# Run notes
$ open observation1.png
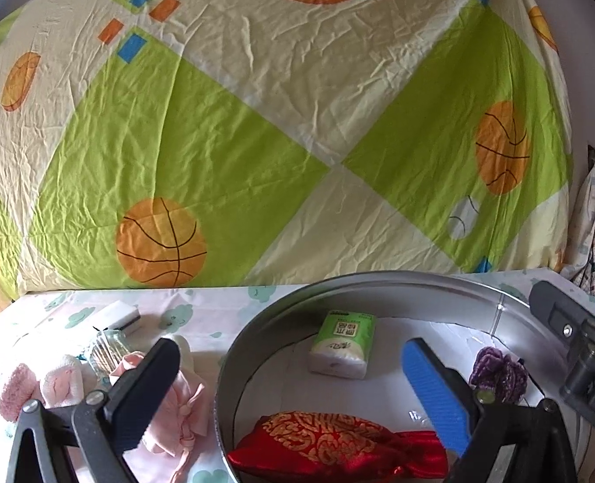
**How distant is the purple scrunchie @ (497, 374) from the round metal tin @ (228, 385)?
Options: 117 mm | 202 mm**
202 mm

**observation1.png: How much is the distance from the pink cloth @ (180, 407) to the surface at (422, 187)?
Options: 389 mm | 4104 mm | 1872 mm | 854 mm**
389 mm

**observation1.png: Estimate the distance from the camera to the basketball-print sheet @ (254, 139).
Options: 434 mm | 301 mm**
301 mm

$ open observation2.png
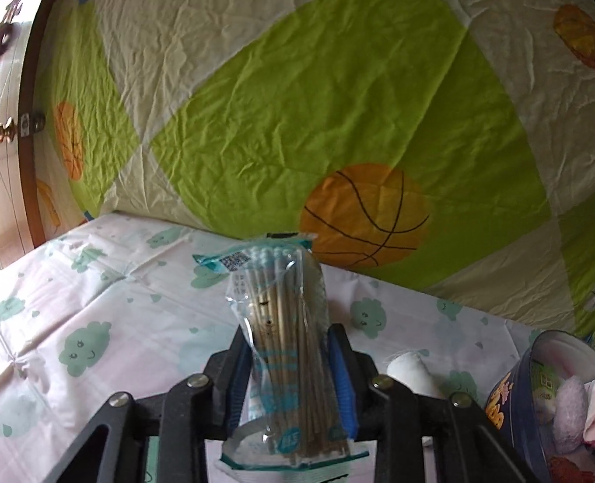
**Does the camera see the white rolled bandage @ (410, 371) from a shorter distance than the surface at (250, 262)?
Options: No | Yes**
No

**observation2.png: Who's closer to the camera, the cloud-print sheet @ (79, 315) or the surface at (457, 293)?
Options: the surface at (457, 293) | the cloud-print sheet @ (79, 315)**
the cloud-print sheet @ (79, 315)

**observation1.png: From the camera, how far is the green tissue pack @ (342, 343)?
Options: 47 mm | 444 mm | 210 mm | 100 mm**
210 mm

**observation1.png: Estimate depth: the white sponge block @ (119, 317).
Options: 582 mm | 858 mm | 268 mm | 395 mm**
268 mm

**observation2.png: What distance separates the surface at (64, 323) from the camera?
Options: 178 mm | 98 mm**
178 mm

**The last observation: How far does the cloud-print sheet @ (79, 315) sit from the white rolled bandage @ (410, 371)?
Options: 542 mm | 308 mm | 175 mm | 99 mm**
308 mm

